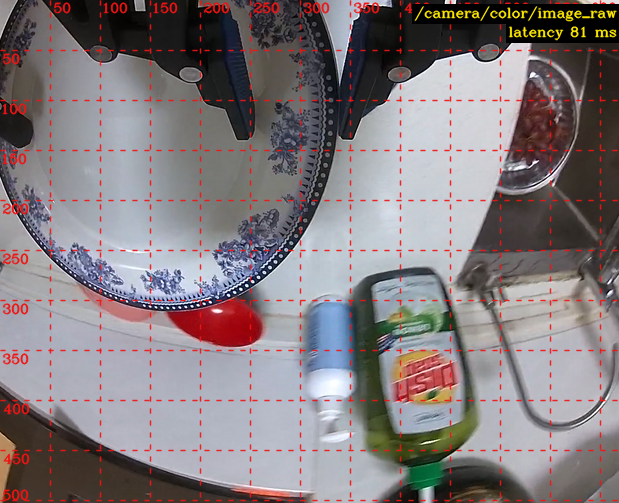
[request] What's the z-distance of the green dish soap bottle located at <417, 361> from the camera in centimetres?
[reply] Around 24.9 centimeters.
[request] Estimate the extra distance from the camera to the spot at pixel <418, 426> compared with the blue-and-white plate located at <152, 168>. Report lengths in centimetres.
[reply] Around 6.6 centimeters.
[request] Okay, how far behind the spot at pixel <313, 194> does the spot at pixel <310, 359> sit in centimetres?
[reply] Around 19.4 centimeters.
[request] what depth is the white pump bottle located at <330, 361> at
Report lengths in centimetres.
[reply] Around 30.0 centimeters.
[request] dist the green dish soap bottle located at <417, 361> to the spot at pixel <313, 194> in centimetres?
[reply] Around 20.3 centimeters.
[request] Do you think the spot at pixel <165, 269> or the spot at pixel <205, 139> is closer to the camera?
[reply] The spot at pixel <205, 139>.
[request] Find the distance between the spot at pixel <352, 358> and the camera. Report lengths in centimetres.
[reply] Around 30.7 centimeters.
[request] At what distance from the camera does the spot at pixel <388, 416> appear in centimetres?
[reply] Around 22.2 centimeters.
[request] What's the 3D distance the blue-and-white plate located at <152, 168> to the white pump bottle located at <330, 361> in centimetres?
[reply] Around 24.7 centimeters.
